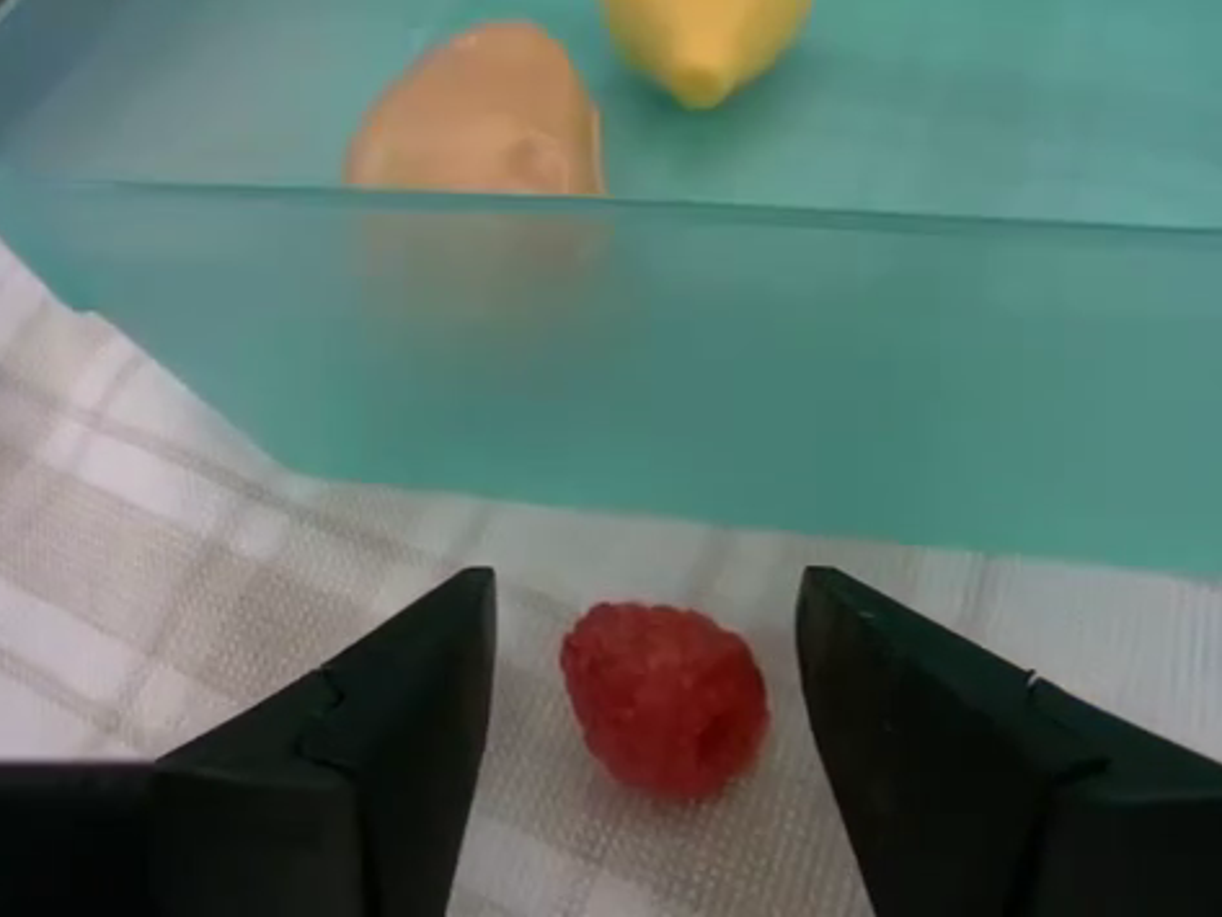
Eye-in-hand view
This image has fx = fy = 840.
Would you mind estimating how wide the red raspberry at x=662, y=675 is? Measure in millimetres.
23
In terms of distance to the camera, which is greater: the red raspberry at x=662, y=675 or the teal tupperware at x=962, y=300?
red raspberry
